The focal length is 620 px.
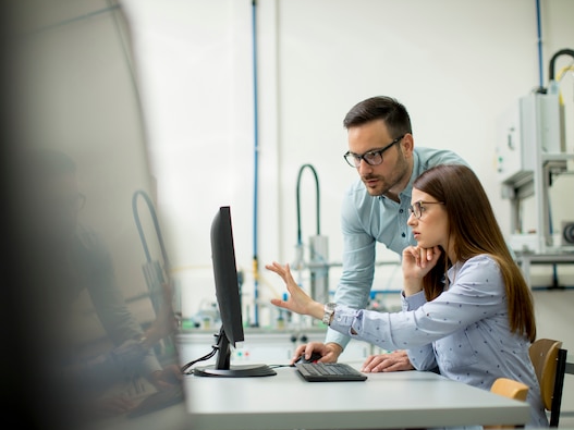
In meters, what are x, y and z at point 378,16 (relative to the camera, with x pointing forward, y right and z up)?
(3.99, 0.59, 1.27)

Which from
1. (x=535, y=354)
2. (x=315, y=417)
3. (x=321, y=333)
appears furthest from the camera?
(x=321, y=333)

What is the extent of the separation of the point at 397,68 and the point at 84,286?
3.94 metres

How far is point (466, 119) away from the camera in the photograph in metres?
3.91

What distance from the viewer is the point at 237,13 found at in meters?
3.93

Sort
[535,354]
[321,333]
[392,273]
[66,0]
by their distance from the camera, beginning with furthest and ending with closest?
1. [392,273]
2. [321,333]
3. [535,354]
4. [66,0]

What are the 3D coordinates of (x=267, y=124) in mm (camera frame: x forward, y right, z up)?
(3893, -123, 568)

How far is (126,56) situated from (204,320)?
123 inches

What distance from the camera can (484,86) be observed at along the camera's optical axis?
12.9 feet

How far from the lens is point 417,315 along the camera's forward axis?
1.51 metres

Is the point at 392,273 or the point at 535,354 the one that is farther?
the point at 392,273

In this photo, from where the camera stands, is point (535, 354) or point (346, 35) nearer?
point (535, 354)

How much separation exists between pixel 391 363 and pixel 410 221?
1.26 ft

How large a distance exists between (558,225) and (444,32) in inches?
55.3

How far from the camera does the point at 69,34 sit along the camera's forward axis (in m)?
0.21

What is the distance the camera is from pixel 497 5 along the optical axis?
3.99 metres

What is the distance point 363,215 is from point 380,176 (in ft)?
0.73

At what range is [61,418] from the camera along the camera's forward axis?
0.20m

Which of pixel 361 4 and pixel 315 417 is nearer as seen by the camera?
pixel 315 417

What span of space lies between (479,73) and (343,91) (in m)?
0.88

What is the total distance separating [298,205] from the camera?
3.48 metres

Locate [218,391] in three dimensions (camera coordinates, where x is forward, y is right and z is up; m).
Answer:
(1.21, -0.13, -0.34)

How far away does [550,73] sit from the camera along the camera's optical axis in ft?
11.2
